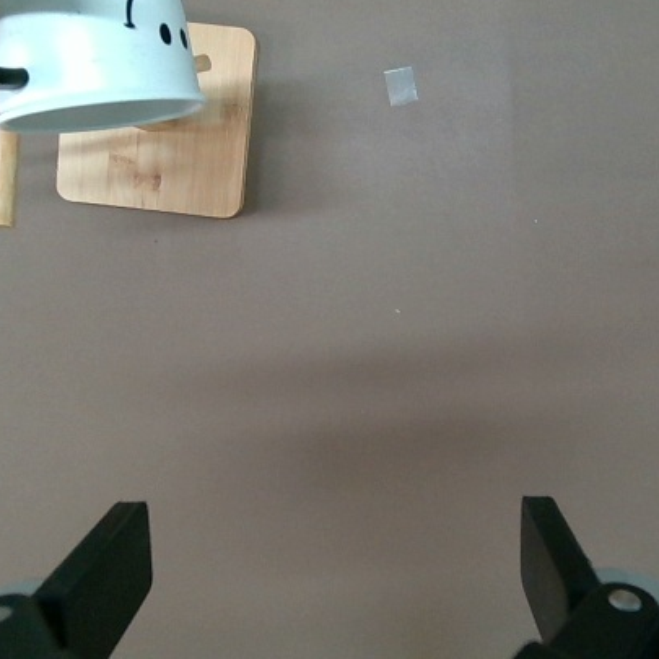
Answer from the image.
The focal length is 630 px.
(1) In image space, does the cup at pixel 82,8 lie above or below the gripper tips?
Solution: above
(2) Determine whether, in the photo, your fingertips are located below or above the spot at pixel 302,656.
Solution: above
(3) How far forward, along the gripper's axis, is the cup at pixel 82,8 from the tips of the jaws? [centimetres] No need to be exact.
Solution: ~11 centimetres
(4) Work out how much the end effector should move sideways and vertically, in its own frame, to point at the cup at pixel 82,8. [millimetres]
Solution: left: 111 millimetres, up: 163 millimetres
